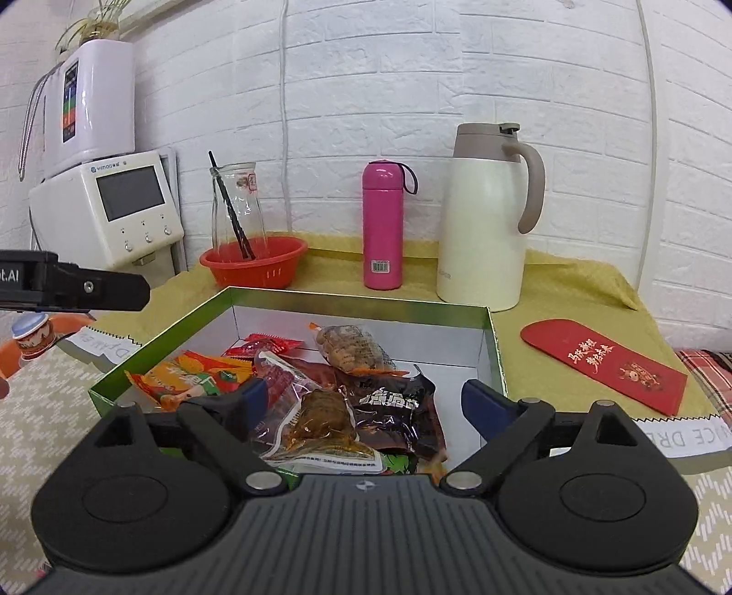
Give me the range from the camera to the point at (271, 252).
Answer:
0.609 m, roughly.
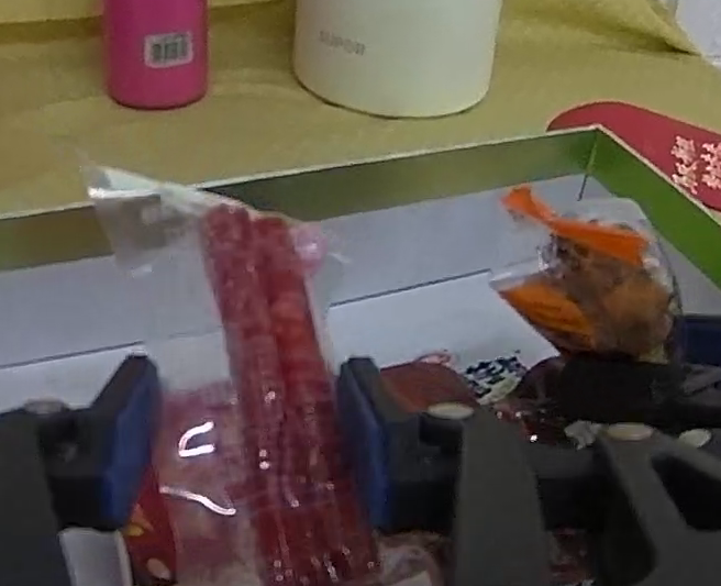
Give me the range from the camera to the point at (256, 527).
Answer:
0.138 m, roughly.
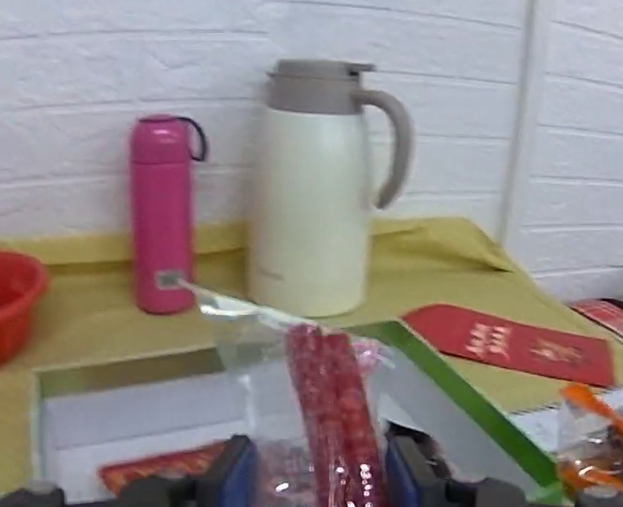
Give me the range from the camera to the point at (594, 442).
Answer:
0.186 m, roughly.
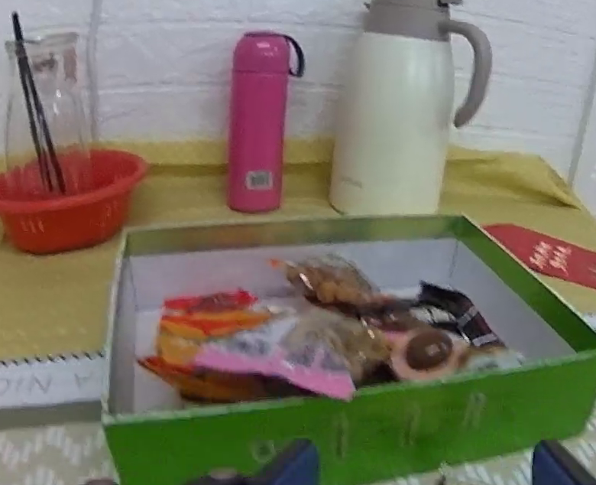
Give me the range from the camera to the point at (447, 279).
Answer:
0.494 m, roughly.
